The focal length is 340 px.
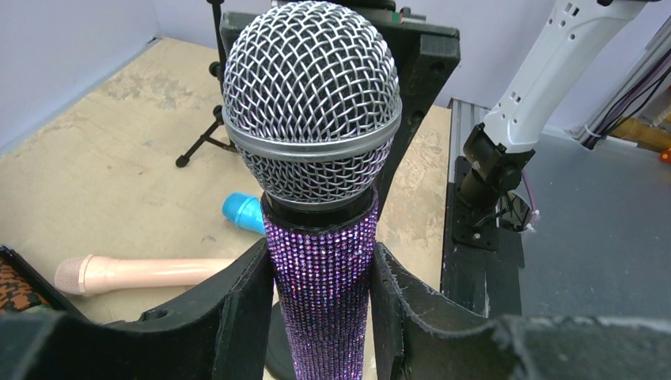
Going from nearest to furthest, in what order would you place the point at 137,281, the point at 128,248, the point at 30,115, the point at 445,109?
the point at 137,281 → the point at 128,248 → the point at 30,115 → the point at 445,109

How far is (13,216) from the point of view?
466 millimetres

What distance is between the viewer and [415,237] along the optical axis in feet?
1.75

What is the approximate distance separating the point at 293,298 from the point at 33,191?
0.57m

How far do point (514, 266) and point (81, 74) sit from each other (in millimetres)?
861

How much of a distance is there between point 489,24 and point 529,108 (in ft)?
1.09

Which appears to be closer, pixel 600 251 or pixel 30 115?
pixel 600 251

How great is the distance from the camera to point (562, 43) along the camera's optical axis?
361mm

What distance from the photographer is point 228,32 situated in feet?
0.48

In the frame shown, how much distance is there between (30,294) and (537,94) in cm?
61.9

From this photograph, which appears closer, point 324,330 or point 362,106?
point 362,106

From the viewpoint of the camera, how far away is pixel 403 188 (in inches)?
23.41

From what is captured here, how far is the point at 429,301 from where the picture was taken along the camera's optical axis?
0.08m

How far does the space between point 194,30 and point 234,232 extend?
591 millimetres

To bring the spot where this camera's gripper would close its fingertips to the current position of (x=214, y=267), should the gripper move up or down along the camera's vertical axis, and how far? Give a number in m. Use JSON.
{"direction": "down", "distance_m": 0.070}

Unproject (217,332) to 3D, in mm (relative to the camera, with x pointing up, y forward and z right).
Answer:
(-30, 72, -26)

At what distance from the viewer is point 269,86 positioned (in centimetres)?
7.7

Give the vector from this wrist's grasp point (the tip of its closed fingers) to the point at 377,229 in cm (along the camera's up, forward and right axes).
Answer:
(-3.3, 38.2, 6.5)

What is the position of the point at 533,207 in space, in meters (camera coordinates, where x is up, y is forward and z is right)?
(-0.026, 0.587, 0.335)

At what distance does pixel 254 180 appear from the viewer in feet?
1.85

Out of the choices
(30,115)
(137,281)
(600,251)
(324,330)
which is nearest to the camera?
(324,330)

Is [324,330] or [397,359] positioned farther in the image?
[324,330]

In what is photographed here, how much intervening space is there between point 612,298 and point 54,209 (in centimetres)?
82.2

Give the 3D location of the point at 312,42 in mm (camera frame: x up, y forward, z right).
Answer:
(34, 77, -7)

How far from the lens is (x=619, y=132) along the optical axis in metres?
0.74

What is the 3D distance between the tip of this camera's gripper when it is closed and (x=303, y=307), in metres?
0.03

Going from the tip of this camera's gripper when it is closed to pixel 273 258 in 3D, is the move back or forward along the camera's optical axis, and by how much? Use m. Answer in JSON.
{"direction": "back", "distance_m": 0.029}
